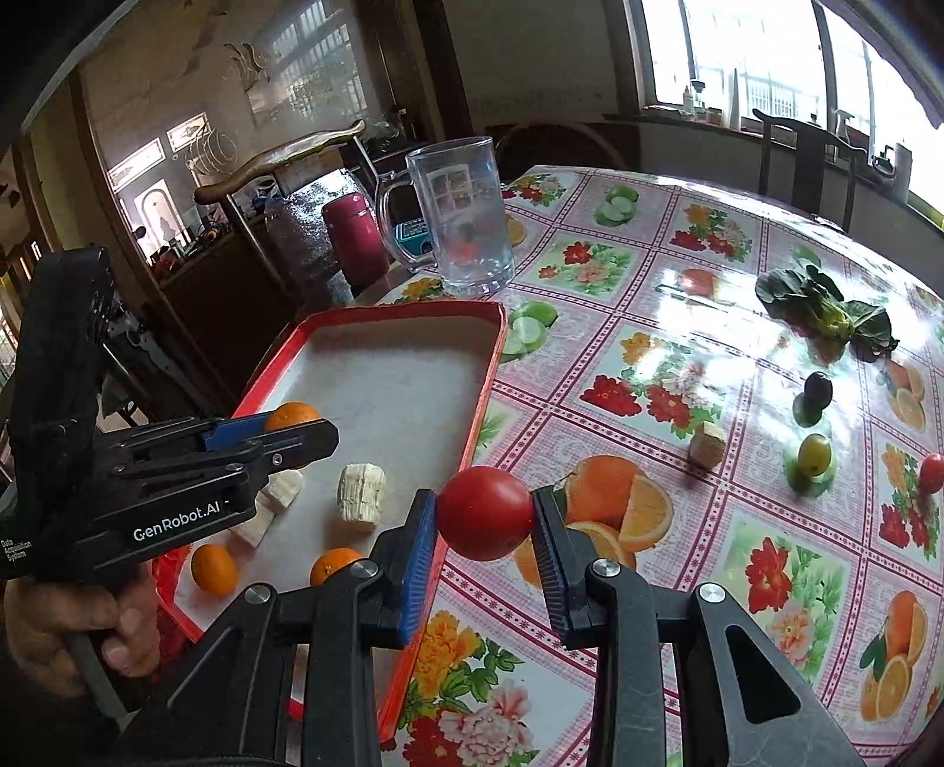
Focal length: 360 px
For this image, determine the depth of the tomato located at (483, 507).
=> 0.107 m
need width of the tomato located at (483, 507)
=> 0.031 m
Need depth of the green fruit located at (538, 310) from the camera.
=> 0.315 m
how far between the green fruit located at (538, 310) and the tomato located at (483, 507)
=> 0.244 m
